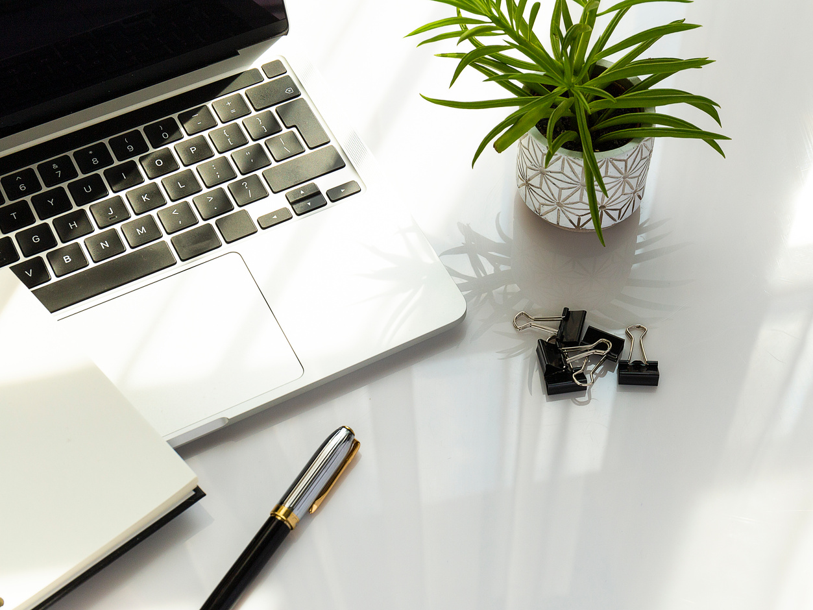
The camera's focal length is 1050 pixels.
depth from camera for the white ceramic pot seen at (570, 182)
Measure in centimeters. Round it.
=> roughly 52cm
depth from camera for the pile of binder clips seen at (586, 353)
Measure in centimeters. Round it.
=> roughly 51cm
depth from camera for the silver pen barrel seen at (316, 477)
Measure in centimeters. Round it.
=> roughly 48cm
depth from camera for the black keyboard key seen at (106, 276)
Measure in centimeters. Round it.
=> roughly 51cm
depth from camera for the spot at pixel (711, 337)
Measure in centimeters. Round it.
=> roughly 53cm
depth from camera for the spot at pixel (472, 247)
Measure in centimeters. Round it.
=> roughly 56cm
